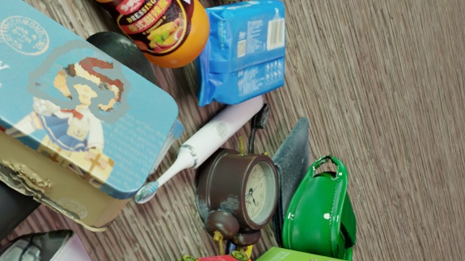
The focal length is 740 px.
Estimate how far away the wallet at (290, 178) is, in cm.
87.7
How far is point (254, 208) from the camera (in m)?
0.81
